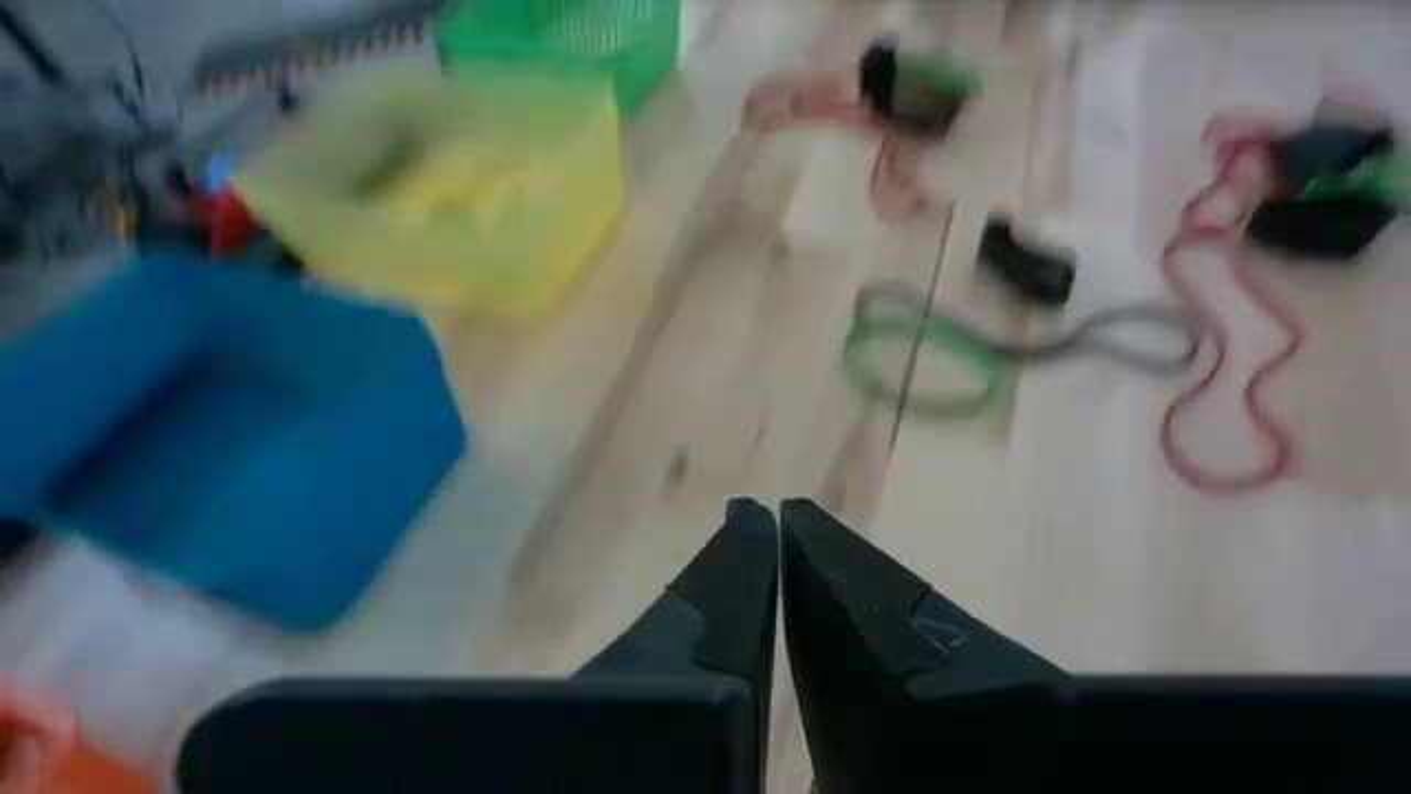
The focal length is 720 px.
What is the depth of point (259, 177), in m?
0.39
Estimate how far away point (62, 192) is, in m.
2.29
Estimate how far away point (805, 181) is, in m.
0.41
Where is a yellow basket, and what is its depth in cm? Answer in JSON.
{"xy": [433, 186], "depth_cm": 46.2}
